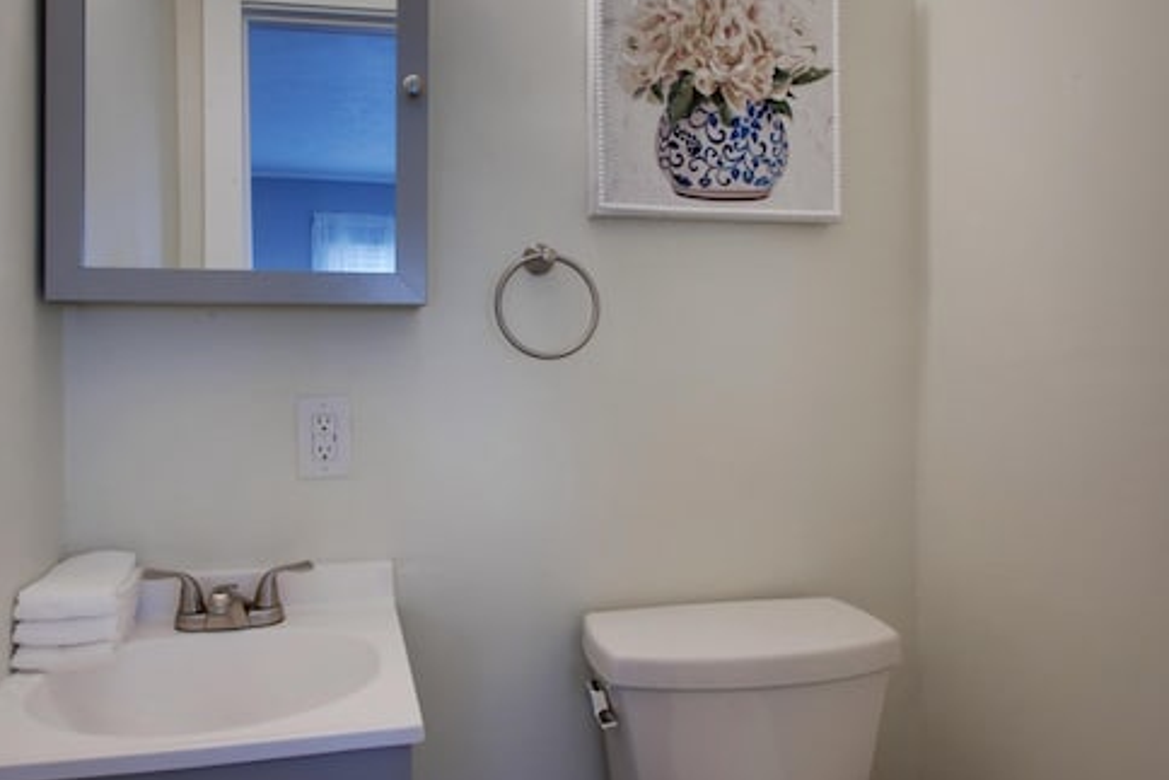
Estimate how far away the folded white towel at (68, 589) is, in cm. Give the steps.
Edge pixels: (20, 590), (135, 582)
Physical span ≈ 14.8 cm
Span in the image = √((135 - 20)² + (590 - 582)²) = 115 px
Focal length ≈ 790 px
Depth = focal length × physical span / span in the image = 790 × 14.8 / 115 = 101.7 cm
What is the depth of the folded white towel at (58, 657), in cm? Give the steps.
Edge pixels: (8, 661), (112, 655)
Physical span ≈ 13.0 cm
Span in the image = √((112 - 8)² + (661 - 655)²) = 104 px
Depth = focal length × physical span / span in the image = 790 × 13.0 / 104 = 98.8 cm
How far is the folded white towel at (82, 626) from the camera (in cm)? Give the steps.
Edge pixels: (12, 643), (137, 606)
Physical span ≈ 16.4 cm
Span in the image = √((137 - 12)² + (643 - 606)²) = 130 px
Depth = focal length × physical span / span in the image = 790 × 16.4 / 130 = 99.7 cm
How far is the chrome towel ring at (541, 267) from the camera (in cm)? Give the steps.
Edge pixels: (540, 242), (540, 361)
Physical span ≈ 19.1 cm
Span in the image = 361 - 242 = 119 px
Depth = focal length × physical span / span in the image = 790 × 19.1 / 119 = 126.8 cm
